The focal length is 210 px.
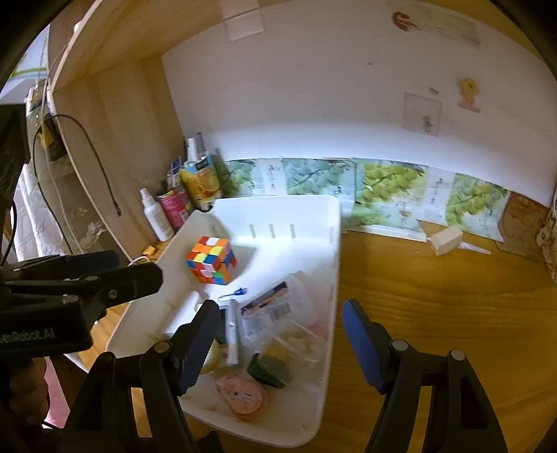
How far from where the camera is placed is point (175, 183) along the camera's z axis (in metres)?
0.422

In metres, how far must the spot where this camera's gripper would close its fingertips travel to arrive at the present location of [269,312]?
0.108

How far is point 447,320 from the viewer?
0.713 ft

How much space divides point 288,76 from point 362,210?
0.310m

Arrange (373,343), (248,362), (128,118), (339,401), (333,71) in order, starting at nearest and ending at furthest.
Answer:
(373,343)
(339,401)
(248,362)
(333,71)
(128,118)

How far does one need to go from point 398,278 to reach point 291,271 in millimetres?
167

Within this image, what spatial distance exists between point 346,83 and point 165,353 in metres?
0.425

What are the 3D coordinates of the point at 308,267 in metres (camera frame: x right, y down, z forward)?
(0.042, 0.033, 0.333)

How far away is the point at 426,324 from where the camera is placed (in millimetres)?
224

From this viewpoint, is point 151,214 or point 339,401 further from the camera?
point 151,214

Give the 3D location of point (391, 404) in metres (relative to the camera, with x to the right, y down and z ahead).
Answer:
(0.033, 0.047, 0.045)

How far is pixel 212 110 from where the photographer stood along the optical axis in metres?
0.413

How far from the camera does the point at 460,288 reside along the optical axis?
0.245m

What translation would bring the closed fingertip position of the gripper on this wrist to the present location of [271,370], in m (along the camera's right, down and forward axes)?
(-0.012, 0.088, 0.060)

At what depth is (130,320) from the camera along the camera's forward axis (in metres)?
0.214

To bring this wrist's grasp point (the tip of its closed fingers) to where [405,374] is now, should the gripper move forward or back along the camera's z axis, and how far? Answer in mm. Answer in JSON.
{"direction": "back", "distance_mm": 74}

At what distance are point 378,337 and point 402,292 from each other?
235 mm

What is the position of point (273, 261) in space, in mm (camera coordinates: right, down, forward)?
(-15, 25, 356)

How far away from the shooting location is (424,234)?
340 millimetres

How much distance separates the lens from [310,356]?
0.223 meters

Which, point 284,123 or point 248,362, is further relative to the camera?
point 284,123

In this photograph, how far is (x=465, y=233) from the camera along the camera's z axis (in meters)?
0.321

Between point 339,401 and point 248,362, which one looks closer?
point 339,401

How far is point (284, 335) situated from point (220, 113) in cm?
46.5

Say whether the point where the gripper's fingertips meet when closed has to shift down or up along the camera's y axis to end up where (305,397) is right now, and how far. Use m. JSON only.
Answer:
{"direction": "down", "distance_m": 0.127}

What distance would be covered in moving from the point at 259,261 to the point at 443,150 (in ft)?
1.324

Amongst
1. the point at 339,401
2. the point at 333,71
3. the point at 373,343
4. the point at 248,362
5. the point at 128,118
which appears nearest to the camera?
the point at 373,343
